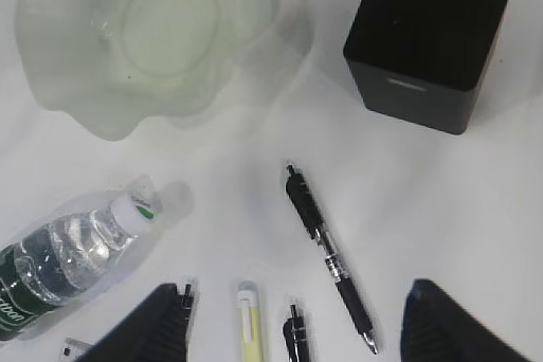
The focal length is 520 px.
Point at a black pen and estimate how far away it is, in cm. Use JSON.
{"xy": [297, 191], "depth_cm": 38.7}
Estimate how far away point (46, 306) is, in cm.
39.4
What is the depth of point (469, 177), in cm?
36.4
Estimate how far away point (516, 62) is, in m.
0.366
